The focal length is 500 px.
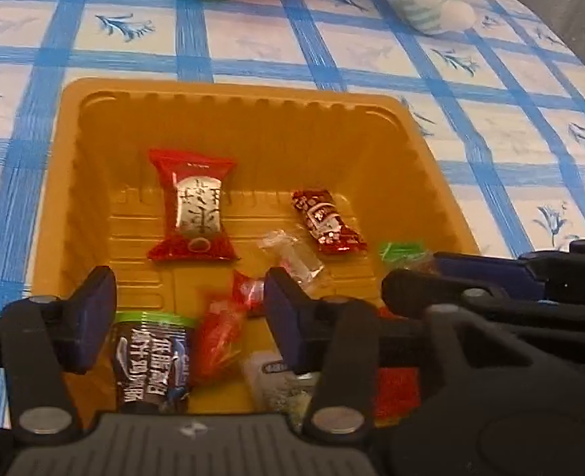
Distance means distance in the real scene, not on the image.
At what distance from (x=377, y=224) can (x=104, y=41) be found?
273 millimetres

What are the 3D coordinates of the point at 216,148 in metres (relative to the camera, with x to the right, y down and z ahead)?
(-0.046, -0.054, 0.295)

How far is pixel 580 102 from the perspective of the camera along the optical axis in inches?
21.10

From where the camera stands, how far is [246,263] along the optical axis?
29.2 cm

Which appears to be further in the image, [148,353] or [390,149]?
[390,149]

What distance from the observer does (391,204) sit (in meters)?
0.307

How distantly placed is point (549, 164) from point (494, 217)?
0.120 m

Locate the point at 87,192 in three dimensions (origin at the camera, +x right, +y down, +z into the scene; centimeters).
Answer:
(-10.5, -2.2, 24.1)

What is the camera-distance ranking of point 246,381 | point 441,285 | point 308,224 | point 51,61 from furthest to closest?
1. point 51,61
2. point 308,224
3. point 246,381
4. point 441,285

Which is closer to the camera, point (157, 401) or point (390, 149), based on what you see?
point (157, 401)

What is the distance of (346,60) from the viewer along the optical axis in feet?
1.472

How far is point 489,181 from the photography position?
39.5 centimetres

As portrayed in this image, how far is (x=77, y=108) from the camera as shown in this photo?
240 mm

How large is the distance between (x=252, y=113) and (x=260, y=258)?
0.281ft

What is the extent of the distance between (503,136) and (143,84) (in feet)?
1.106

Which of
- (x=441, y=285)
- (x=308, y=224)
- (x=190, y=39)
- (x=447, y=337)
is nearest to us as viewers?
(x=447, y=337)

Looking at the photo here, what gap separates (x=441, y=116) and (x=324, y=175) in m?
0.164

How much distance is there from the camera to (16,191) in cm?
27.1

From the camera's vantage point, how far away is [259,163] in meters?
0.311

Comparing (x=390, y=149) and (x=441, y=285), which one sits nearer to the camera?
(x=441, y=285)

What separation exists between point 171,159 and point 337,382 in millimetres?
222

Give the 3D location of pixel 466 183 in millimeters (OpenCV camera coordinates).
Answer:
(142, -39, 386)

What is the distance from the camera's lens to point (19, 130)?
0.298 meters
